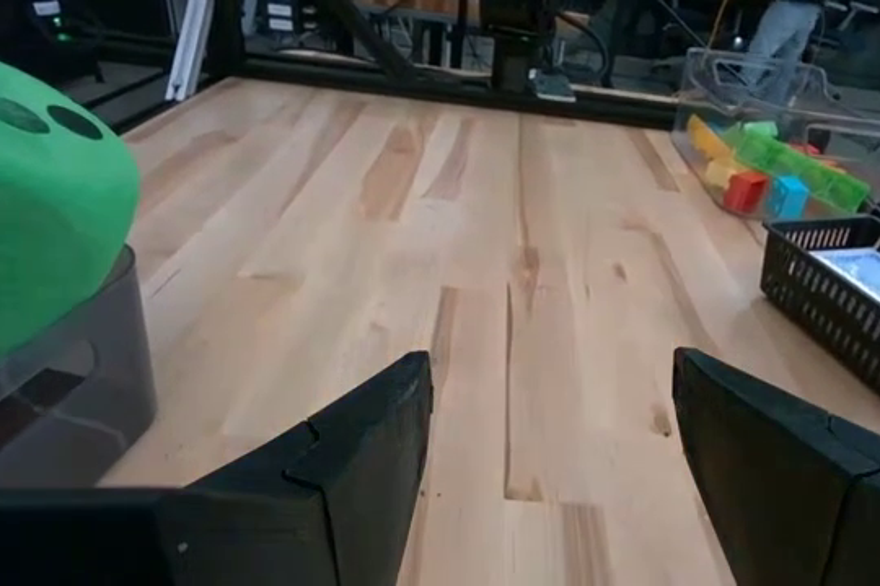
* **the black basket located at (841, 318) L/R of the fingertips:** right
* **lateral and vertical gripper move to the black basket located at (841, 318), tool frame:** 19.8cm to the right, 8.0cm down
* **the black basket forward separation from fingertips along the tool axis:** 21.0cm
